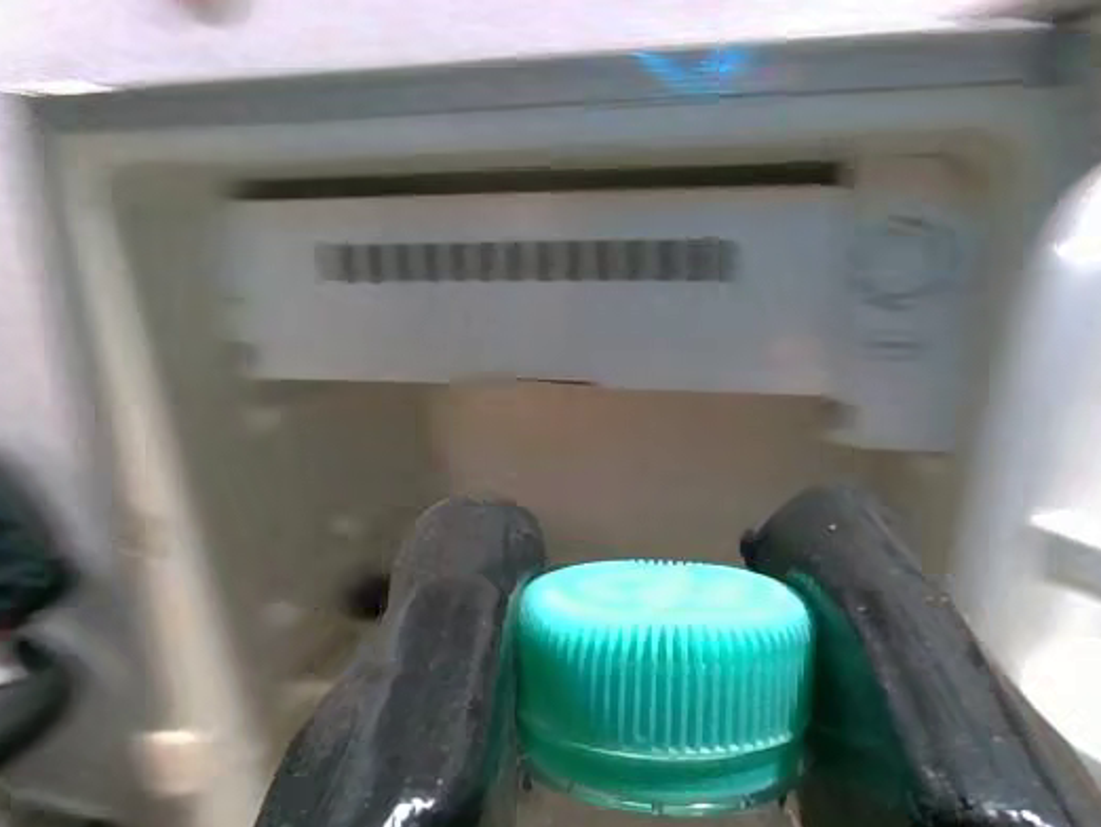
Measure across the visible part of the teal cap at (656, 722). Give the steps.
Physical span ≈ 2.5 cm
Edge pixels: (653, 814), (664, 561)
Apparent span = √((664 − 653)² + (814 − 561)²) = 253 px
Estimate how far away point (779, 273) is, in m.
0.386
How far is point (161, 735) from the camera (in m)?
0.483
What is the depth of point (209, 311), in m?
0.434
